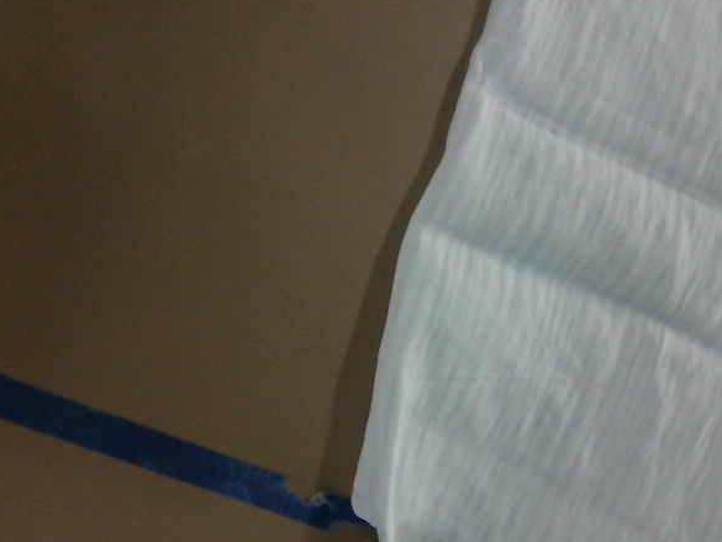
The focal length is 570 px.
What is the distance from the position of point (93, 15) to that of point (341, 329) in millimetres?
105

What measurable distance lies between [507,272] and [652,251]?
0.047 metres

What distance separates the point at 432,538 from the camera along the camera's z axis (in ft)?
0.530

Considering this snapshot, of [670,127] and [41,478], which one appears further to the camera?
[670,127]

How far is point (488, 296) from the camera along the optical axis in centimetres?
16.8

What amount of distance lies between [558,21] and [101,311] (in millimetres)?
156

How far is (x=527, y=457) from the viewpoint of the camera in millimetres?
169

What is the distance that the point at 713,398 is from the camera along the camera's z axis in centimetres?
18.2

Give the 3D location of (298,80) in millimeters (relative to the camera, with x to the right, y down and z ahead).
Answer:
(-17, -52, 158)

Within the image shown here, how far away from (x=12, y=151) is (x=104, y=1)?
46 millimetres

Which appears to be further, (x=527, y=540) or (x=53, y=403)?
(x=527, y=540)

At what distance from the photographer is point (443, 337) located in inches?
6.48

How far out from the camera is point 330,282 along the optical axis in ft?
0.519

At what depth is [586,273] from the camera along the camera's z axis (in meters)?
0.174

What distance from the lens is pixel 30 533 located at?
0.464ft

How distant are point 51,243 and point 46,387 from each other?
3.6 centimetres

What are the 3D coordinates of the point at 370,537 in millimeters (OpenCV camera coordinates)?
(3, 74, 159)

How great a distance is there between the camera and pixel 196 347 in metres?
0.151

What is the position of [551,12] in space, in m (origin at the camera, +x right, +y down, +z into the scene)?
(0.058, -0.078, 0.175)

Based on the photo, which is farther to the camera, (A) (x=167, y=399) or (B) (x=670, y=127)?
(B) (x=670, y=127)

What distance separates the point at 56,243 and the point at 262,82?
2.70 inches
